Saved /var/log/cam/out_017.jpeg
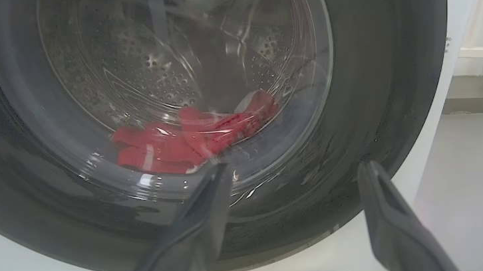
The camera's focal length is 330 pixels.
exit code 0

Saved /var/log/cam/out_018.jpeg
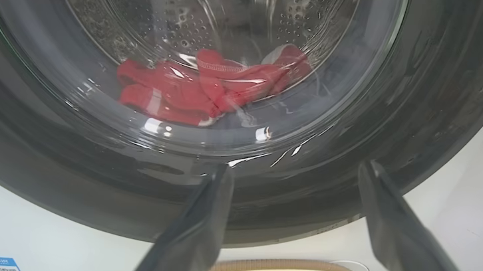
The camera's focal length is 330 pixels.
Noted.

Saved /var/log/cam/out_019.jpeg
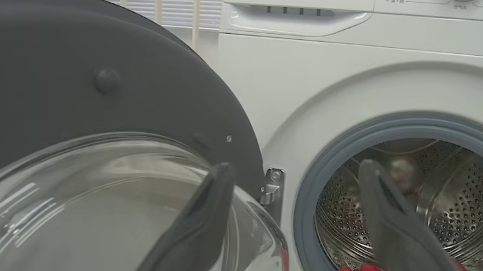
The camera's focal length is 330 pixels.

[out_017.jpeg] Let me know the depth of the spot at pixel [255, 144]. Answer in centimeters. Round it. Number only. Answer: 41
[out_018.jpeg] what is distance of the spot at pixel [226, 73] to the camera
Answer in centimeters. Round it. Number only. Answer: 36
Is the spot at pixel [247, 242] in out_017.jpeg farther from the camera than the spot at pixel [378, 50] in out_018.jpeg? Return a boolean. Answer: True
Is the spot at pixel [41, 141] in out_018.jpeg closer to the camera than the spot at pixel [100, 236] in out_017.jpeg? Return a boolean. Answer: True
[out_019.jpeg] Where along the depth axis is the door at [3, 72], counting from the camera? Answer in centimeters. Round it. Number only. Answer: 17
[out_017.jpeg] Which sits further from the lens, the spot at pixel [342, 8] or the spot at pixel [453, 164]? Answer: spot at pixel [453, 164]
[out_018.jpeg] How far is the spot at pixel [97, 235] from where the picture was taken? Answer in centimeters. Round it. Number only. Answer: 40
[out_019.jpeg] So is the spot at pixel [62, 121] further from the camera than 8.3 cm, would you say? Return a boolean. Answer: True
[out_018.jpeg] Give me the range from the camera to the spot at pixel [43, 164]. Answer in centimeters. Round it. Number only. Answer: 30
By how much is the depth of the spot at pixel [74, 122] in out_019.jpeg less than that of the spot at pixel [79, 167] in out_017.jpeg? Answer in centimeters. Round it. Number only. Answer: 18
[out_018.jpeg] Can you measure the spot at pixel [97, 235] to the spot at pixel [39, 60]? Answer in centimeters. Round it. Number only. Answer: 21
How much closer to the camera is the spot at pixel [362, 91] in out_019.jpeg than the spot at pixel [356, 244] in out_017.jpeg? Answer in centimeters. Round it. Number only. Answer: 7
